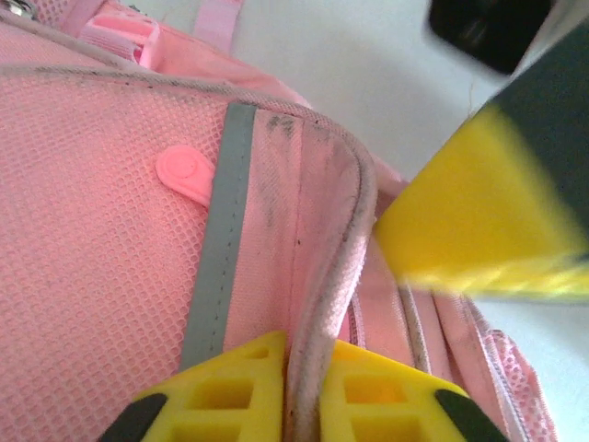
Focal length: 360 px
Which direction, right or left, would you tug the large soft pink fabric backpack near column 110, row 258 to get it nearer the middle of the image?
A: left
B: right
B

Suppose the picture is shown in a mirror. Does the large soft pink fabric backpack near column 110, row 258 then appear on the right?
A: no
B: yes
B

